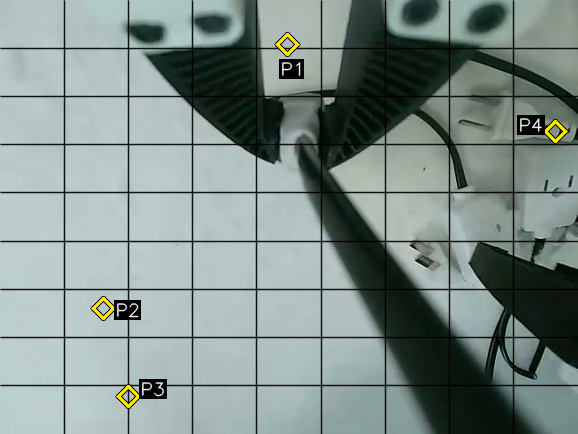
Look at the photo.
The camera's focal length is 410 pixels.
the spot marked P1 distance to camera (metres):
0.192
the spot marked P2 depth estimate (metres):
0.268
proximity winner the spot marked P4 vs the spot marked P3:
spot marked P4
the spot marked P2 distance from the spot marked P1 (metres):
0.199
